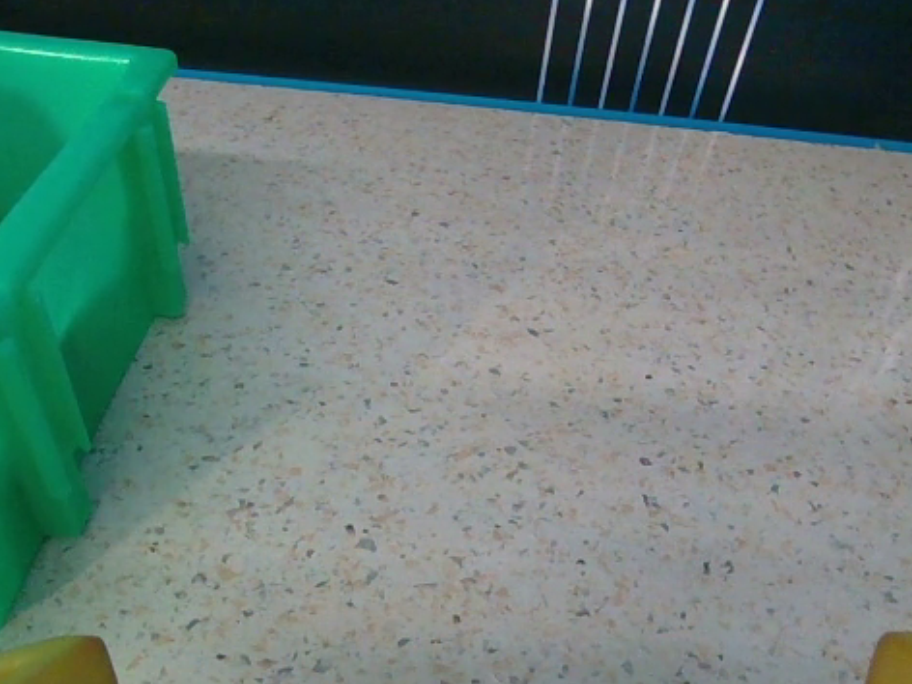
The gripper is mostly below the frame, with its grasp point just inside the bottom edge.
Prompt: Is the green bin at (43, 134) left or right of the robot hand?
Response: Left.

Prompt: What distance along the pointing axis separates the jaws from the green bin (mm)? A rough figure will do.
Response: 181 mm.

